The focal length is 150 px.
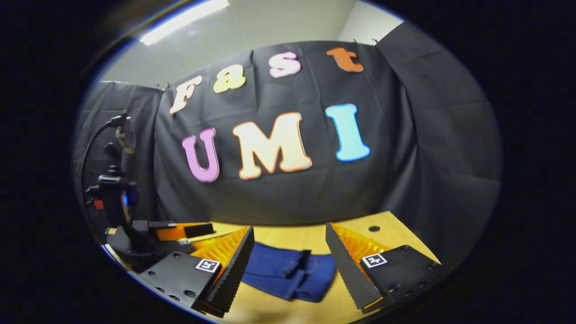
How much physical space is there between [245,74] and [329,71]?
0.531m

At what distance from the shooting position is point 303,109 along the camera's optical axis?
0.723 m

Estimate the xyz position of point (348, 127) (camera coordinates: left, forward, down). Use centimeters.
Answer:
(-31.2, 68.6, -22.5)

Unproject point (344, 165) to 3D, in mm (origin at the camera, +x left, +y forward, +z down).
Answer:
(-289, 715, -2)

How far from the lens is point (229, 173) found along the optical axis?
0.845m

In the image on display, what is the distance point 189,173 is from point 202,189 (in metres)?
0.166

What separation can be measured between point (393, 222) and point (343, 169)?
1.554 ft

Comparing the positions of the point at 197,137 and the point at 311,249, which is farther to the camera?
the point at 197,137

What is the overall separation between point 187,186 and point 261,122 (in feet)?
2.489

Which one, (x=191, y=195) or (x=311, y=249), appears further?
(x=191, y=195)

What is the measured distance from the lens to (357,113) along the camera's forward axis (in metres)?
0.674

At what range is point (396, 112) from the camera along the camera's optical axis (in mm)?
646

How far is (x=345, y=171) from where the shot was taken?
718 mm

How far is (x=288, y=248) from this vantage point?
23.46 inches

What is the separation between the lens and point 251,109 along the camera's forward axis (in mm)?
761

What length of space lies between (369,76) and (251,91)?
749mm

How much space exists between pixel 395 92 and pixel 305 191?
3.047 ft

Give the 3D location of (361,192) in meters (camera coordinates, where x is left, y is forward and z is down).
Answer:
(-0.403, 0.722, 0.172)

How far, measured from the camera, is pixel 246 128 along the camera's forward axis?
0.778 metres

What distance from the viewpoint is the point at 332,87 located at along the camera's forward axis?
68.7cm
